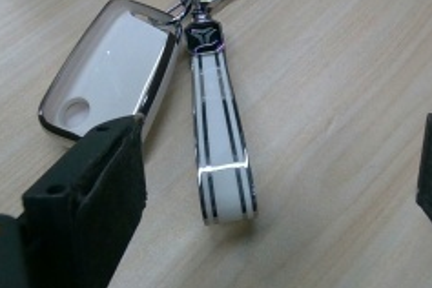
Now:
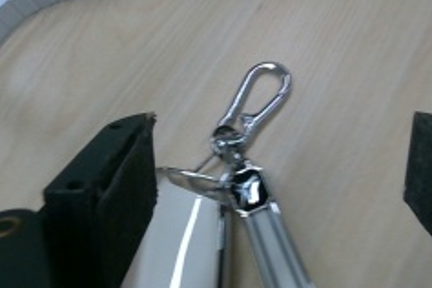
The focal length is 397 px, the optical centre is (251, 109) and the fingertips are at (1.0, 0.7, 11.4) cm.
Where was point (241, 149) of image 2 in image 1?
[208, 9]
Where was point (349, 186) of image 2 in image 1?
[300, 59]
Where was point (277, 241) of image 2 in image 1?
[217, 79]
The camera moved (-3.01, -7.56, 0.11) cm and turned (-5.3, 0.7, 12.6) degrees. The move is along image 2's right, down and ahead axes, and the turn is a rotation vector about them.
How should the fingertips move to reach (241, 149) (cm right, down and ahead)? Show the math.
Same point in image 1: (208, 9)
Lens distortion: small
Without the rotation = (208, 9) rotated by (5.3, -0.7, -12.6) degrees = (176, -18)
Disparity in y = -18 - 149 = -167 px
Pixels from centre = -18 - 109 = -127 px
Depth = (focal length * move down - pixels from centre * move ahead) / disparity = (397 * (-7.56) - (-127) * 0.11) / (-167) = (-3001.32 - (-13.97)) / (-167) = -2987.35 / (-167) = 17.9 cm
Right of the camera = (x - centre x) * depth / focal length = (241 - 251) * 17.9 / 397 = -0.5 cm
Down from the camera = (y - centre y) * depth / focal length = (149 - 109) * 17.9 / 397 = 1.8 cm
Offset = (right, down, depth) - fingertips = (-0.5, 1.8, 17.9) - (1.0, 0.7, 11.4) = (-1.5, 1.1, 6.5) cm
If I closed now, would that point be between the fingertips? no
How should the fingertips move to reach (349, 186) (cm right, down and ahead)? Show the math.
Same point in image 1: (300, 59)
Lens distortion: small
Without the rotation = (300, 59) rotated by (5.3, -0.7, -12.6) degrees = (280, 12)
Disparity in y = 12 - 186 = -174 px
Pixels from centre = 12 - 109 = -97 px
Depth = (focal length * move down - pixels from centre * move ahead) / disparity = (397 * (-7.56) - (-97) * 0.11) / (-174) = (-3001.32 - (-10.67)) / (-174) = -2990.65 / (-174) = 17.2 cm
Right of the camera = (x - centre x) * depth / focal length = (349 - 251) * 17.2 / 397 = 4.2 cm
Down from the camera = (y - centre y) * depth / focal length = (186 - 109) * 17.2 / 397 = 3.3 cm
Offset = (right, down, depth) - fingertips = (4.2, 3.3, 17.2) - (1.0, 0.7, 11.4) = (3.2, 2.6, 5.8) cm
If I closed now, would that point be between the fingertips? no
